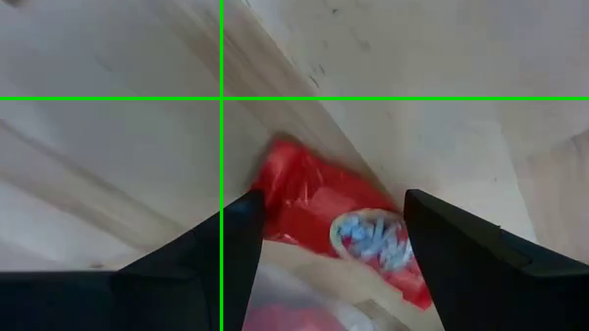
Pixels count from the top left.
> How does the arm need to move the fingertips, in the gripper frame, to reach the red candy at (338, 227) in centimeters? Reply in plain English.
To get to the red candy at (338, 227): 0.2 centimeters to the left, 0.7 centimeters down and 0.0 centimeters forward.
